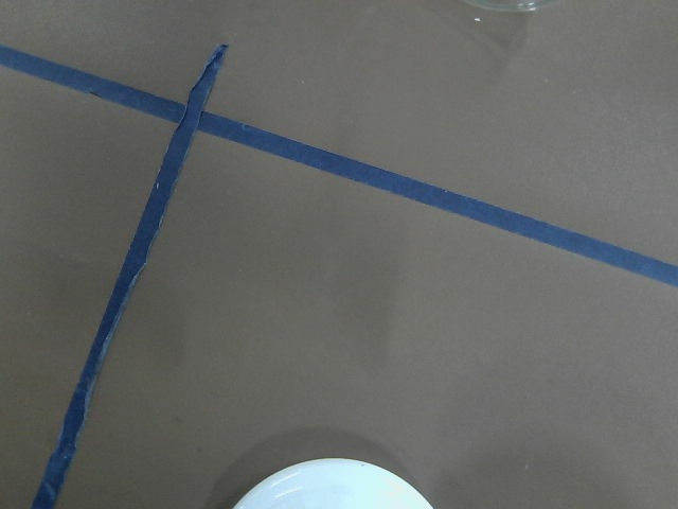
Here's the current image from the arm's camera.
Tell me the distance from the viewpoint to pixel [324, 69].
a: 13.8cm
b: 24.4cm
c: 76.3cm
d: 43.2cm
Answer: b
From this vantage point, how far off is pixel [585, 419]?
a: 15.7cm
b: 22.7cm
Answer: b
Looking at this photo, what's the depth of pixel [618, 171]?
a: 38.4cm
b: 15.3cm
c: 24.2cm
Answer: c
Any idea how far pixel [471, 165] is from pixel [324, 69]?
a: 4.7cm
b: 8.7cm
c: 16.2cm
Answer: b
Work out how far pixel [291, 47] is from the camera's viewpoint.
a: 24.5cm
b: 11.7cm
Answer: a
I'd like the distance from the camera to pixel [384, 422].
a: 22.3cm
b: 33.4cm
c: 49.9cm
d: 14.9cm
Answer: a
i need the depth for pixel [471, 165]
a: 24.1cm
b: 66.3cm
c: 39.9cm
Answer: a
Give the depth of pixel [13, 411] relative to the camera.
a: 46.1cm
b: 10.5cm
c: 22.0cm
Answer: c
